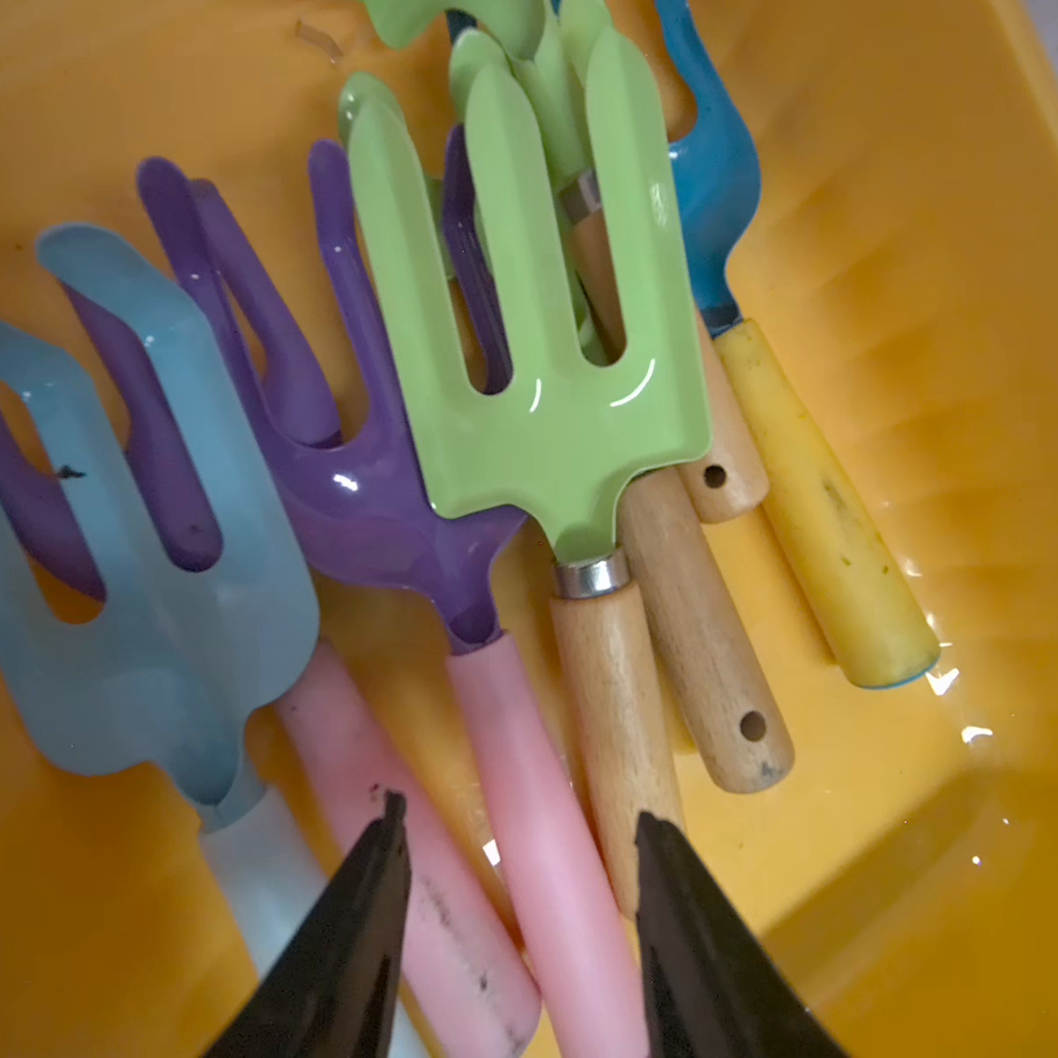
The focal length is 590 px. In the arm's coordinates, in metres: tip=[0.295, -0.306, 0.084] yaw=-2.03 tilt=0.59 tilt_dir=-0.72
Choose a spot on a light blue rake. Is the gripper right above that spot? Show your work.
Light blue rake: pixel (163, 597)
Where the gripper would land: (483, 766)
Offset right in the picture ≈ -0.069 m
Offset up in the picture ≈ 0.038 m
Picture right, in the arm's axes = (cos(yaw), sin(yaw)) = (cos(-2.03), sin(-2.03)) = (-0.443, -0.896)
Picture up, in the arm's axes = (-sin(yaw), cos(yaw)) = (0.896, -0.443)
Move = offset right × picture right + offset up × picture up = -0.069 × (-0.443, -0.896) + 0.038 × (0.896, -0.443) = (0.065, 0.045) m
Goal = tip + move = (0.295, -0.306) + (0.065, 0.045) = (0.360, -0.261) m
Length of the move = √(0.065² + 0.045²) = 0.079 m
Lined up (within 0.02 m)? 0.079 ≥ 0.02, so no
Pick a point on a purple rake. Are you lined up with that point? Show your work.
Purple rake: pixel (383, 513)
Where the gripper would land: (483, 766)
Offset right in the picture ≈ -0.024 m
Offset up in the picture ≈ 0.056 m
Picture right, in the arm's axes = (cos(yaw), sin(yaw)) = (cos(-2.03), sin(-2.03)) = (-0.443, -0.896)
Picture up, in the arm's axes = (-sin(yaw), cos(yaw)) = (0.896, -0.443)
Move = offset right × picture right + offset up × picture up = -0.024 × (-0.443, -0.896) + 0.056 × (0.896, -0.443) = (0.061, -0.003) m
Goal = tip + move = (0.295, -0.306) + (0.061, -0.003) = (0.356, -0.309) m
Length of the move = √(0.061² + (-0.003)²) = 0.061 m
Lined up (within 0.02 m)? 0.061 ≥ 0.02, so no
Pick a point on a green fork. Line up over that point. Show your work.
Green fork: pixel (547, 394)
Where the gripper would land: (483, 766)
Offset right in the picture ≈ 0.012 m
Offset up in the picture ≈ 0.081 m
Picture right, in the arm's axes = (cos(yaw), sin(yaw)) = (cos(-2.03), sin(-2.03)) = (-0.443, -0.896)
Picture up, in the arm's axes = (-sin(yaw), cos(yaw)) = (0.896, -0.443)
Move = offset right × picture right + offset up × picture up = 0.012 × (-0.443, -0.896) + 0.081 × (0.896, -0.443) = (0.067, -0.047) m
Goal = tip + move = (0.295, -0.306) + (0.067, -0.047) = (0.362, -0.353) m
Length of the move = √(0.067² + (-0.047)²) = 0.082 m
Lined up before the move (within 0.02 m)? 0.082 ≥ 0.02, so no
